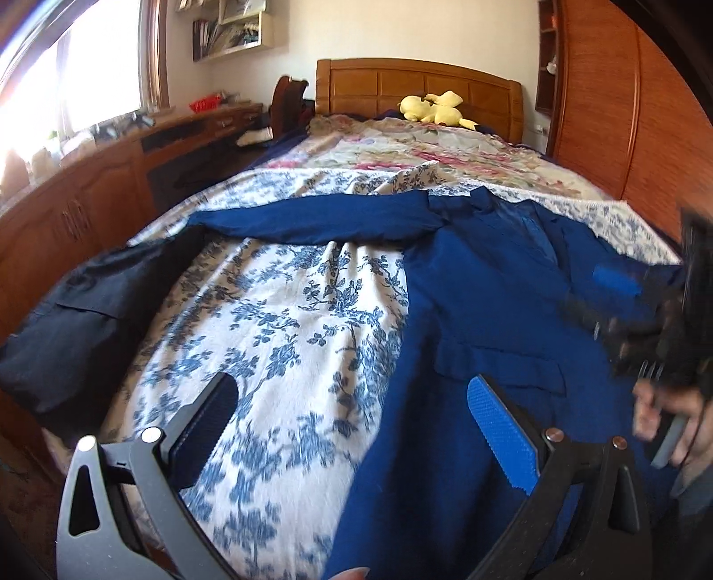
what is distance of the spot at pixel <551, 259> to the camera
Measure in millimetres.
Roughly 346 mm from the viewpoint.
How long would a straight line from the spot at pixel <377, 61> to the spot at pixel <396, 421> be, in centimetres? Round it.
Looks like 203 cm.
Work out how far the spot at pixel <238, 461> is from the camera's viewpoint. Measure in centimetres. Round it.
14 cm from the camera.
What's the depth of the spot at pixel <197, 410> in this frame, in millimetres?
76 mm.
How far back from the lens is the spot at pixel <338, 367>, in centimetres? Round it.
It's roughly 21 cm from the lens.
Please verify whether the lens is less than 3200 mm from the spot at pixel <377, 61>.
yes
